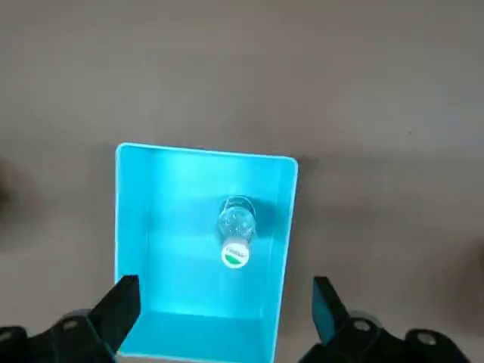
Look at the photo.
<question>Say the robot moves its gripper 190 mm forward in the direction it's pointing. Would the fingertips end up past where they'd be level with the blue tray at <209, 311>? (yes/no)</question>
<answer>No.</answer>
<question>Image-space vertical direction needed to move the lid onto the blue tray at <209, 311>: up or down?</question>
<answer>Down.</answer>
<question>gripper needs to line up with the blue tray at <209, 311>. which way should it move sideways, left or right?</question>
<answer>Left.</answer>
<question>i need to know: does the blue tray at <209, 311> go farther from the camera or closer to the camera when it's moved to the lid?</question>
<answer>Closer.</answer>
